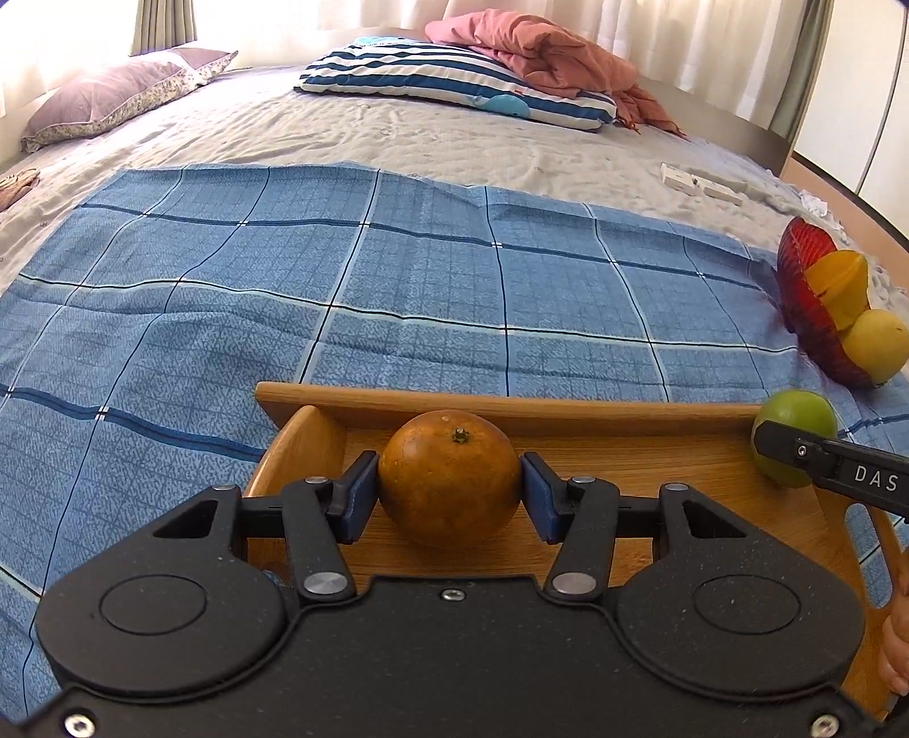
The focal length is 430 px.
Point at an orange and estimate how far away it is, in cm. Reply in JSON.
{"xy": [449, 477], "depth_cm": 12.6}
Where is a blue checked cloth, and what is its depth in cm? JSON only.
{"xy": [398, 296], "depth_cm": 27.0}
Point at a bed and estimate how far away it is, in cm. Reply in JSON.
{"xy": [398, 137], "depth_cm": 55.8}
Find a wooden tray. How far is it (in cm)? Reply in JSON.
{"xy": [625, 455], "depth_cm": 20.5}
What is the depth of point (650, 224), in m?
0.412
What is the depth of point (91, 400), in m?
0.176
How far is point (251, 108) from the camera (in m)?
0.648
